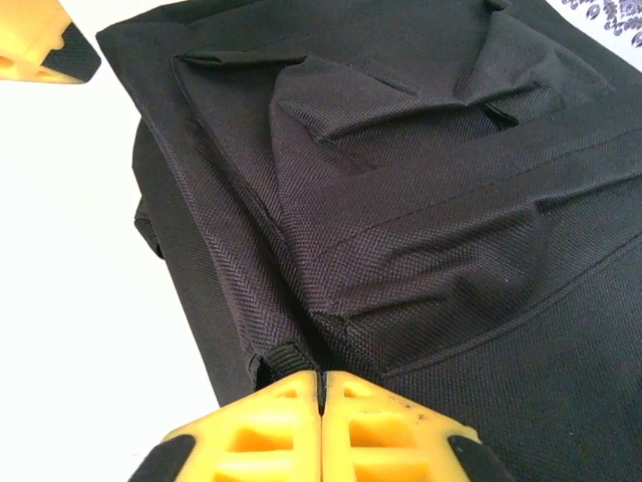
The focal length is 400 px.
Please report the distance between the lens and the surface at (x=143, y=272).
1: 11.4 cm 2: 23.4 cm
2
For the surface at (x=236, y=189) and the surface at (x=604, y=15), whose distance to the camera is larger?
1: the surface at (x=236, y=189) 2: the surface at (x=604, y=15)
2
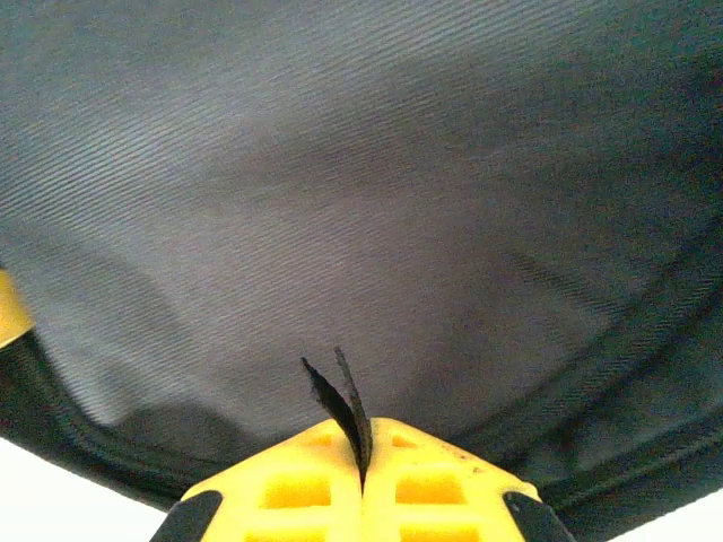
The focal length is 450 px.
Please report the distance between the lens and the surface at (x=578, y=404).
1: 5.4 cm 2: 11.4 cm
2
